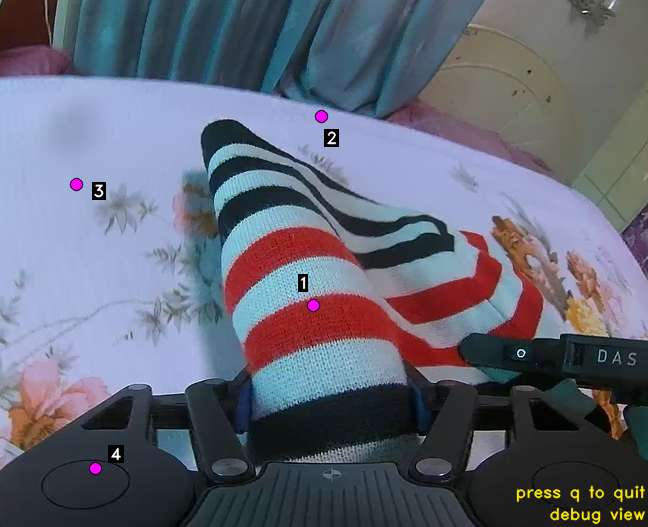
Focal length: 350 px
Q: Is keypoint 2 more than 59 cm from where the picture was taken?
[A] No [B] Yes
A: [A] No
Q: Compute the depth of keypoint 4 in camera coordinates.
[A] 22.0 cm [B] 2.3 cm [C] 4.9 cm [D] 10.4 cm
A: [C] 4.9 cm
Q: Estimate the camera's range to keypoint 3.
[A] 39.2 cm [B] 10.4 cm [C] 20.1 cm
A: [C] 20.1 cm
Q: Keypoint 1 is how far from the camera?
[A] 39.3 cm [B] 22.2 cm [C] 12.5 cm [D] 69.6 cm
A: [C] 12.5 cm
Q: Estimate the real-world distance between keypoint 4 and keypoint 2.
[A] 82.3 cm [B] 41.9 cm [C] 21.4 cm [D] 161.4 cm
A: [B] 41.9 cm
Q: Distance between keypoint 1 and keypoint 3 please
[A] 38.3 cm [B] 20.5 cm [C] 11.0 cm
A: [B] 20.5 cm
